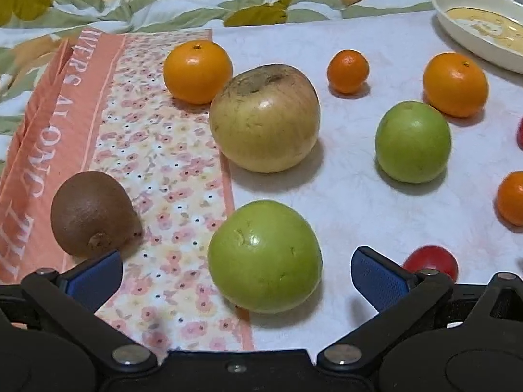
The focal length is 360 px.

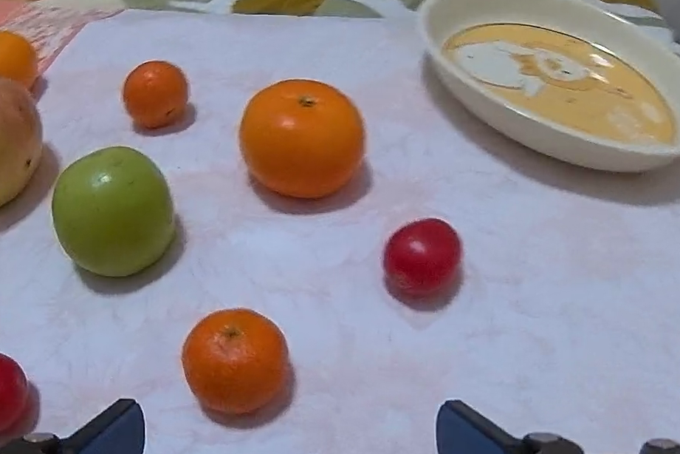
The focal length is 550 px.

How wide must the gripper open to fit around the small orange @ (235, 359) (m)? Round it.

0.04

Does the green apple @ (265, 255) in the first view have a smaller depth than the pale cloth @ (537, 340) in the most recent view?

Yes.

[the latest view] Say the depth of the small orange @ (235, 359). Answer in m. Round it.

0.18

